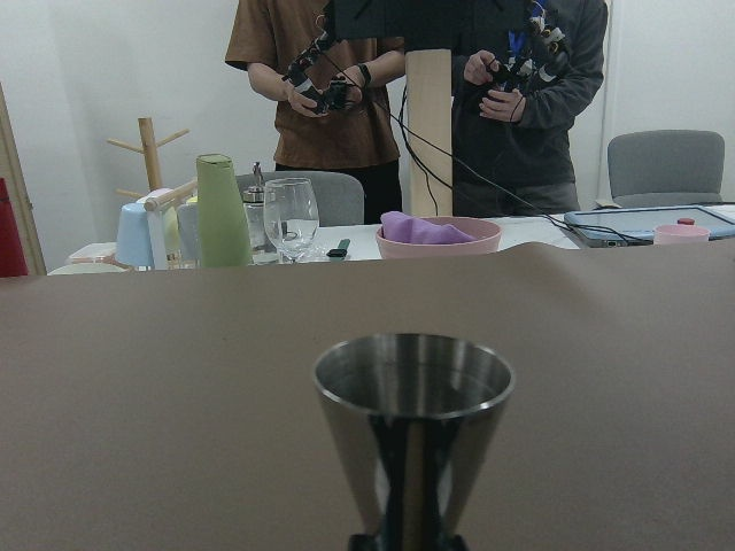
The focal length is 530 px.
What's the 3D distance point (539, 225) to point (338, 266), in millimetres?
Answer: 747 mm
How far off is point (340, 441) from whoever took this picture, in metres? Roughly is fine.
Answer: 0.13 m
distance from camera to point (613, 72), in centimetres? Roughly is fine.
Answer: 239 cm
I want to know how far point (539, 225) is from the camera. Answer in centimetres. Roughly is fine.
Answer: 124 cm
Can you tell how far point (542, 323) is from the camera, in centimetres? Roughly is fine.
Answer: 46 cm
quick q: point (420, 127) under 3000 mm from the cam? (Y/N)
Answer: Y
